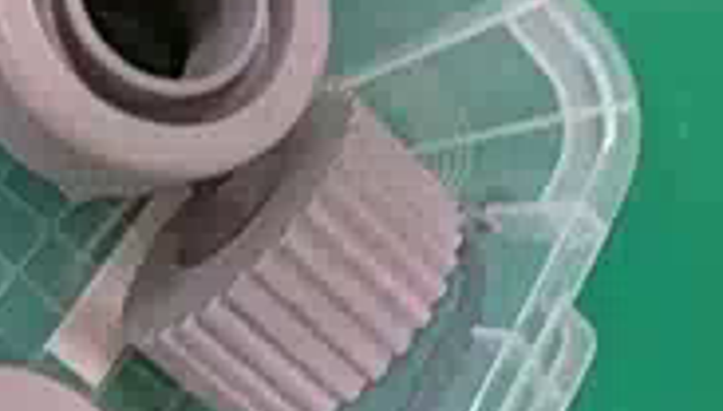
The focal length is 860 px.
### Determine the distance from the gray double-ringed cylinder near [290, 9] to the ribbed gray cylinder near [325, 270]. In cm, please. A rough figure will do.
About 7 cm, straight-line.

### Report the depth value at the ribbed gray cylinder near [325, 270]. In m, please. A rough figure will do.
About 0.23 m from the camera.

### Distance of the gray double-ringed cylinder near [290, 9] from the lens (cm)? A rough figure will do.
The gray double-ringed cylinder near [290, 9] sits about 24 cm away.

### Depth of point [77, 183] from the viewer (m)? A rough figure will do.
0.23 m.

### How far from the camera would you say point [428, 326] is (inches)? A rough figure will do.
Approximately 10 in.

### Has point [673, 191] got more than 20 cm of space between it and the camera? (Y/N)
Y

